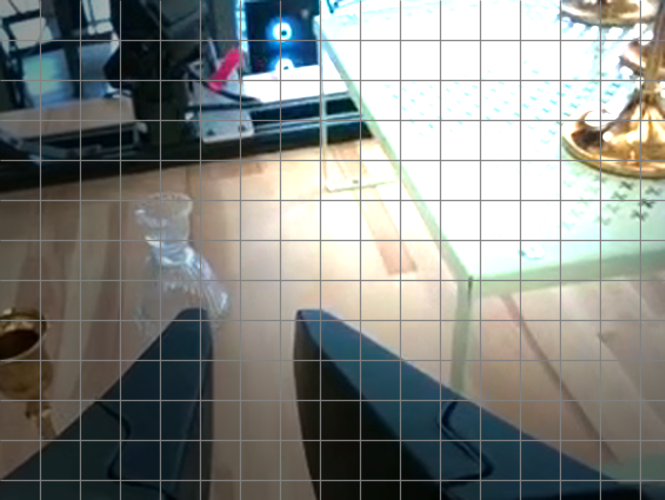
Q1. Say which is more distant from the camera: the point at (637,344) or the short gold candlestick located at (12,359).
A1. point at (637,344)

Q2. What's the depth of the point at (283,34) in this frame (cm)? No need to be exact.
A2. 223

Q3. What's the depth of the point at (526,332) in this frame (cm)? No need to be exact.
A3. 50

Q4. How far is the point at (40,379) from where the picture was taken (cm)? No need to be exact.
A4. 27

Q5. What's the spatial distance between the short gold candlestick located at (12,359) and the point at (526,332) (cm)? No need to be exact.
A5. 34

